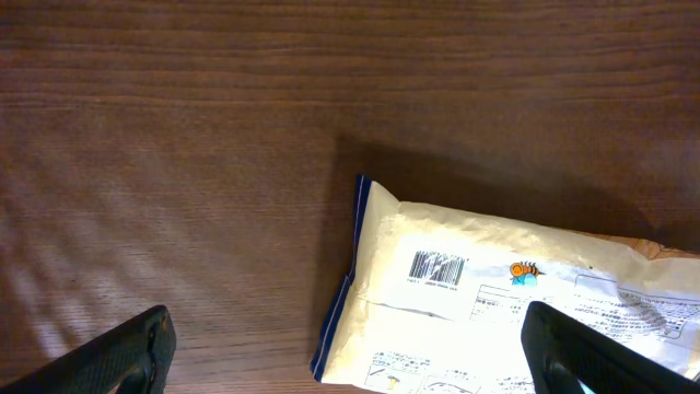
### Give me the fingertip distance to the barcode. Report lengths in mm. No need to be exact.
~89 mm

